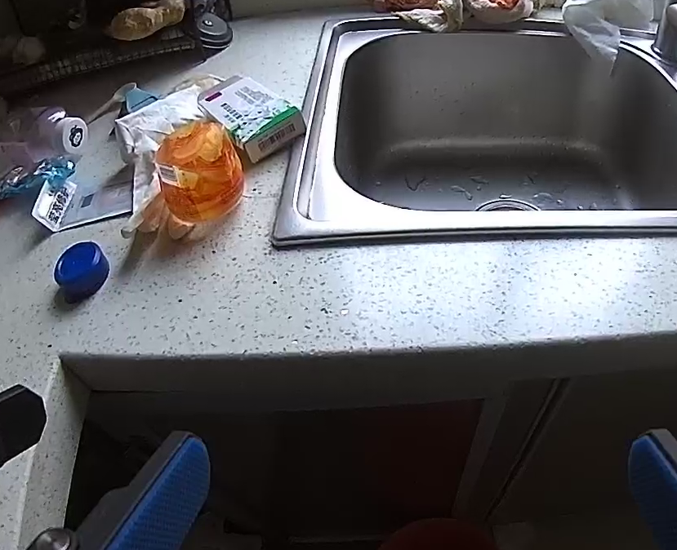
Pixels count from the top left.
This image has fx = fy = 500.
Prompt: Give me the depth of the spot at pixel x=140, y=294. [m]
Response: 0.346 m

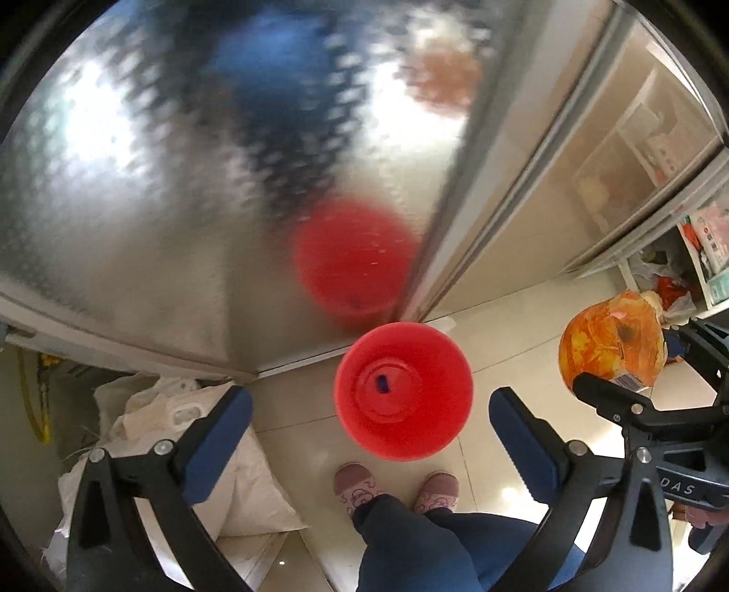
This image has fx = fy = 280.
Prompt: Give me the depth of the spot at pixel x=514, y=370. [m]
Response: 0.634 m

